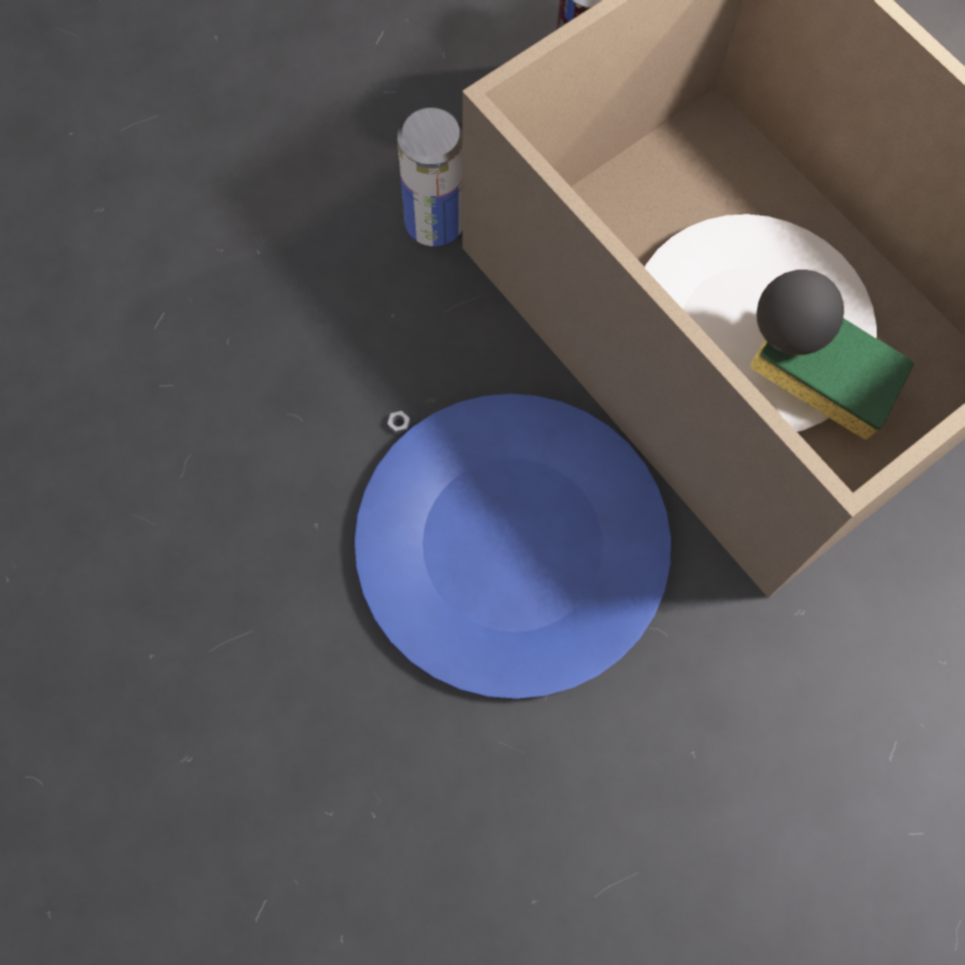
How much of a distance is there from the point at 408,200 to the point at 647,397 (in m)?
0.268

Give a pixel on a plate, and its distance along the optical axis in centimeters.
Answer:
[512, 545], 96.9 centimeters

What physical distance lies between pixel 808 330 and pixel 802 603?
0.218m

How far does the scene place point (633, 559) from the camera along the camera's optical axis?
3.148 feet

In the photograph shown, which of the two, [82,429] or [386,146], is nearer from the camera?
[82,429]

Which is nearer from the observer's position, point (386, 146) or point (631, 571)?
point (631, 571)

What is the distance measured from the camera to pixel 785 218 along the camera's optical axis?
1.072 metres

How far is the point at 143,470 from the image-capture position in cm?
98.9

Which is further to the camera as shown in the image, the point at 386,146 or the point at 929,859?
the point at 386,146

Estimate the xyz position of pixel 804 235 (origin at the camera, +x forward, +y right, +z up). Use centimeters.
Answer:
(104.6, 28.0, 21.5)

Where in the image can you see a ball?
[800,312]

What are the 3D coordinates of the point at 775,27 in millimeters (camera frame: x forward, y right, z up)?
(994, 242, 377)

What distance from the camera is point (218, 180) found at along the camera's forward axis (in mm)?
1079

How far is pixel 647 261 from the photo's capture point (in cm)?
105.5

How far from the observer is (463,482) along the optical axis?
986 mm

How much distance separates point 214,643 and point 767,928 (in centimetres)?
47.0

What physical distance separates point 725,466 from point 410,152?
0.344 m

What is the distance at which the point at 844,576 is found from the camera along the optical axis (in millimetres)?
969

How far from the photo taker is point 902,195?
3.248 ft
